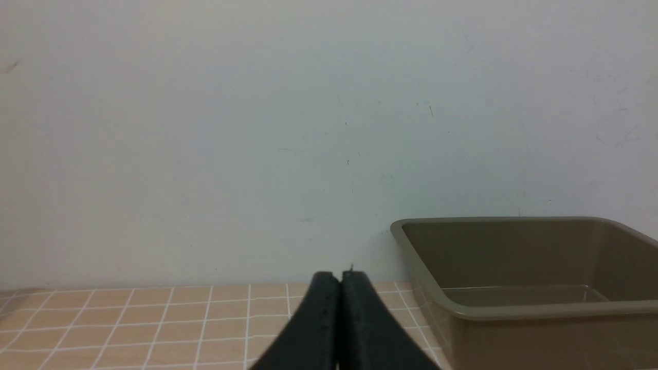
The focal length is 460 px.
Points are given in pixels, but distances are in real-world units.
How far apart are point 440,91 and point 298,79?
0.17 meters

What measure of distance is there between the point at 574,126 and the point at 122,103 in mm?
537

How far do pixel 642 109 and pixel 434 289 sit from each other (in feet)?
1.26

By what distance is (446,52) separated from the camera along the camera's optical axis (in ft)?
1.75

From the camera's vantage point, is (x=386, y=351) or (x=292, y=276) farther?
(x=292, y=276)

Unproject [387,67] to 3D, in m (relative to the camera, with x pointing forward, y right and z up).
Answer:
(0.534, 0.065, 0.142)

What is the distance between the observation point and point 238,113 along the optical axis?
0.53 metres

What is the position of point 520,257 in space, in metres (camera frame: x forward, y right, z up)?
(0.596, 0.242, -0.085)

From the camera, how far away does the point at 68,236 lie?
0.56 metres

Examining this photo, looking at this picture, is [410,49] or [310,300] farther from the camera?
[410,49]

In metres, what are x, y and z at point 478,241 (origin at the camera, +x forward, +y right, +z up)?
(0.584, 0.185, -0.063)

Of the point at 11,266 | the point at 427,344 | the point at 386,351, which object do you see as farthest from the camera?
the point at 11,266

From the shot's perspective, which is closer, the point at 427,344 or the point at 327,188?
the point at 427,344

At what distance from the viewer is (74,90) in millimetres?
508

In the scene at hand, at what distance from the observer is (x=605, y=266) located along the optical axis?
23.14 inches

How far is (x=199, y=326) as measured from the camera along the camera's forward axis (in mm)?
509

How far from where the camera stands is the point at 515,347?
42.1 cm

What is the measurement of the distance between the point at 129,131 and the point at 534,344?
0.47 m

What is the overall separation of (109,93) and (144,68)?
4.8 cm

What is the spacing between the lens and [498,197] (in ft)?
1.97

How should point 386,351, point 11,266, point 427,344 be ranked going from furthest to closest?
point 11,266
point 427,344
point 386,351

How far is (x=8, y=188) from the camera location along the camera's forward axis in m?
0.53

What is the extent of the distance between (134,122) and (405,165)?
0.32 metres
